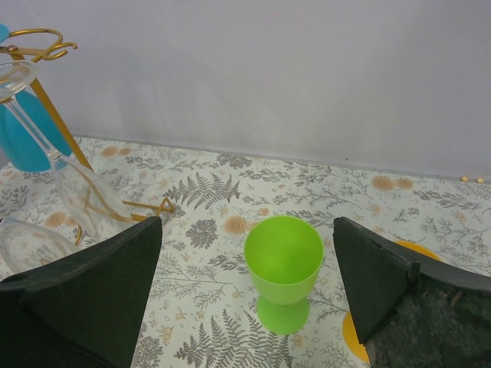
Looking down from my wrist, is the green plastic goblet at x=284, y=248 off to my left?
A. Yes
B. No
B.
How far is the green plastic goblet in front of your fingers, counting only the gripper's forward direction?
A. 71 cm
B. 9 cm
C. 36 cm
D. 18 cm
B.
